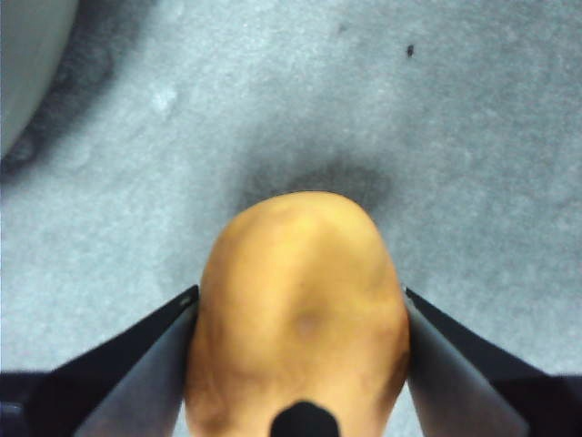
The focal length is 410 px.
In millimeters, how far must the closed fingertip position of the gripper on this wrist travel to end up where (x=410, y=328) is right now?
37

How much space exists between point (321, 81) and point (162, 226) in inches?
3.09

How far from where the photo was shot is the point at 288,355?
8.8 cm

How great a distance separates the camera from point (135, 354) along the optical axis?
87 mm

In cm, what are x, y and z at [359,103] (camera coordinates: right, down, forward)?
(2.2, -4.0, 14.5)

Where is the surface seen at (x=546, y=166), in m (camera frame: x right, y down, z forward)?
(0.087, -0.018, 0.144)

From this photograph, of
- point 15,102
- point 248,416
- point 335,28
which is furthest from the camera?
point 335,28

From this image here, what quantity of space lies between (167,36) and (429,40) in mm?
92

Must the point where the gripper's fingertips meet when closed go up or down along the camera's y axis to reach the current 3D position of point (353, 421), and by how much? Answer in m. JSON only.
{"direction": "down", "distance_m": 0.018}

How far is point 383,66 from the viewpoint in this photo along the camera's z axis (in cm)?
14.3

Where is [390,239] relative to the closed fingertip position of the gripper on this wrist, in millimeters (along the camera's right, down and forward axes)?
(34, -18, 16)

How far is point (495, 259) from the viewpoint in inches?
5.85

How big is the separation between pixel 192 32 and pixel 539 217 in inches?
5.48

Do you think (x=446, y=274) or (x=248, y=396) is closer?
(x=248, y=396)

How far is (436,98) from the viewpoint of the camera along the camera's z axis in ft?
0.47

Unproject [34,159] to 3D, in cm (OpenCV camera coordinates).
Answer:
(-9.8, -2.1, 15.3)

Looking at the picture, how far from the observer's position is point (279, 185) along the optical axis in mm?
150

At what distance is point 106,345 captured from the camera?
90 mm

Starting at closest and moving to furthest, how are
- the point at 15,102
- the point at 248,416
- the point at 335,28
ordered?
the point at 248,416 < the point at 15,102 < the point at 335,28

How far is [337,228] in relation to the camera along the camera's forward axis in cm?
10.1

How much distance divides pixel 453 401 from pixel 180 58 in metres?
0.14

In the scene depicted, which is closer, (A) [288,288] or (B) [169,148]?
(A) [288,288]

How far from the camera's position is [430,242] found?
5.87 inches

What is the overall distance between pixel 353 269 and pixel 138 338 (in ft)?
0.17

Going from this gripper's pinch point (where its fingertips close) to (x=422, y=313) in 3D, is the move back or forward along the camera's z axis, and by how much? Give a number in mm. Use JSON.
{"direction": "back", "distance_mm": 23}
